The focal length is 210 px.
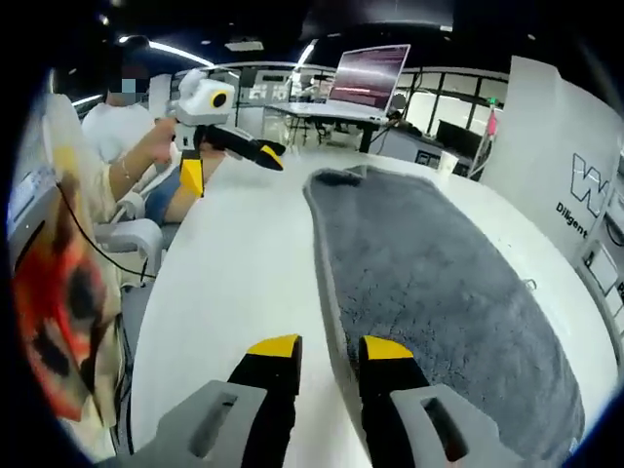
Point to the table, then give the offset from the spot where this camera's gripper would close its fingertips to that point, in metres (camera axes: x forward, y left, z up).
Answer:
[234, 253], offset (0.067, 0.101, 0.046)

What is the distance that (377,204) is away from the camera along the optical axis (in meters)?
0.309

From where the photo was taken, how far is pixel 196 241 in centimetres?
19.9

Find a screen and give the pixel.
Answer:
[365, 78]

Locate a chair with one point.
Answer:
[127,234]

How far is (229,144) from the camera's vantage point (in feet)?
0.871

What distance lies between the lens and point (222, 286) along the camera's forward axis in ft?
0.531

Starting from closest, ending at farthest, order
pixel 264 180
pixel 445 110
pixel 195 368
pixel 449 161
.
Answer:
1. pixel 195 368
2. pixel 264 180
3. pixel 449 161
4. pixel 445 110

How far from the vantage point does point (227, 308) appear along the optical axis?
0.146 meters

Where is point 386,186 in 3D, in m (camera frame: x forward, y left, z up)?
(0.374, -0.122, 0.109)

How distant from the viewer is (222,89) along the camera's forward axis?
193 mm

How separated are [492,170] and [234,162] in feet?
9.209

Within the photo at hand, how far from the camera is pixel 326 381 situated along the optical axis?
0.115 m

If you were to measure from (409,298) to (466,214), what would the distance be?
0.346 metres

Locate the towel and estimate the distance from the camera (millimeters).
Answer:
(420, 262), 214 millimeters

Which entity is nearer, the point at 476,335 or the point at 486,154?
the point at 476,335

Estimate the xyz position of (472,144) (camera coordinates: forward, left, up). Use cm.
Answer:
(227.6, -228.6, 151.5)

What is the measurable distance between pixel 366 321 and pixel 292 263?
0.087 meters

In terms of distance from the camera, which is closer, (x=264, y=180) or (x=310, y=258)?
(x=310, y=258)

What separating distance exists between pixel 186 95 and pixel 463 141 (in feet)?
11.922

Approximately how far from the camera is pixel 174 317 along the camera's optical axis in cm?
12.6
